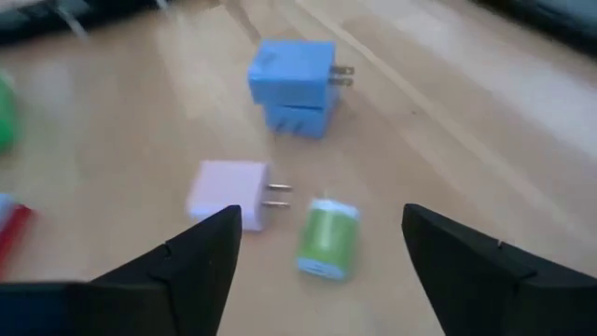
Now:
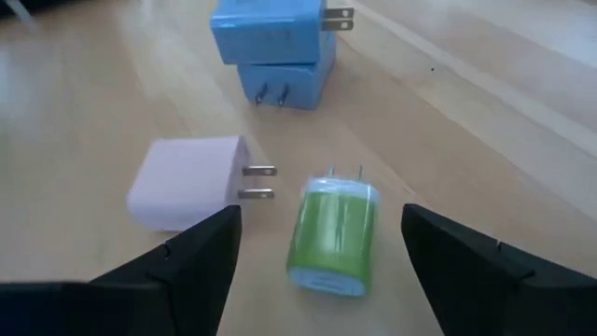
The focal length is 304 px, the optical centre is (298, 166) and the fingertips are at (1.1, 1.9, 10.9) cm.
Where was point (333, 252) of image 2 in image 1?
[325, 250]
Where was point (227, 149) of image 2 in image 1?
[255, 173]
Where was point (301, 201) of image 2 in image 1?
[306, 213]
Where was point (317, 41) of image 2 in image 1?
[325, 93]
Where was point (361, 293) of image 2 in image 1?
[341, 278]
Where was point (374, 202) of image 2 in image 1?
[355, 218]
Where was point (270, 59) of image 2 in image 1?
[288, 103]
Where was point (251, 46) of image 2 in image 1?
[275, 93]
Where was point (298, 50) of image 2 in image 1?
[310, 99]
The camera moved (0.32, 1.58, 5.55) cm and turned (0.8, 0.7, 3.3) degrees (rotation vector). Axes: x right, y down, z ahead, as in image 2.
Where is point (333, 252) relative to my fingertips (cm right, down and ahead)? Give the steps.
Match in image 1: (325, 250)
Lens distortion: small
Without the rotation = (325, 250) rotated by (-0.8, -0.7, -3.3) degrees = (326, 253)
Parallax in x = 326 − 333 = -7 px, too small to triangulate
Depth ≈ 9.9 cm
Right of the camera = (x − centre x) × depth ÷ focal length = (333 − 298) × 9.9 ÷ 304 = 1.1 cm
Down from the camera = (y − centre y) × depth ÷ focal length = (252 − 166) × 9.9 ÷ 304 = 2.8 cm
From the fingertips = (right, down, depth) − fingertips = (1.1, 2.8, 9.9) − (1.1, 1.9, 10.9) = (0.0, 0.9, -1.0) cm
Between the fingers? yes
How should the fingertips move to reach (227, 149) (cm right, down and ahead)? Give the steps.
Match in image 1: (255, 173)
Lens distortion: small
Without the rotation = (255, 173) rotated by (-0.8, -0.7, -3.3) degrees = (252, 180)
Parallax in y = 180 − 149 = 31 px
Pixels from centre = 180 − 166 = 14 px
Depth = (focal length × move down − pixels from centre × move ahead) ÷ parallax = (304 × 1.58 − 14 × 5.55) ÷ 31 = (480.32 − 77.7) ÷ 31 = 402.62 ÷ 31 = 13.0 cm
Right of the camera = (x − centre x) × depth ÷ focal length = (227 − 298) × 13.0 ÷ 304 = -3.0 cm
Down from the camera = (y − centre y) × depth ÷ focal length = (149 − 166) × 13.0 ÷ 304 = -0.7 cm
From the fingertips = (right, down, depth) − fingertips = (-3.0, -0.7, 13.0) − (1.1, 1.9, 10.9) = (-4.1, -2.6, 2.1) cm
Between the fingers? no
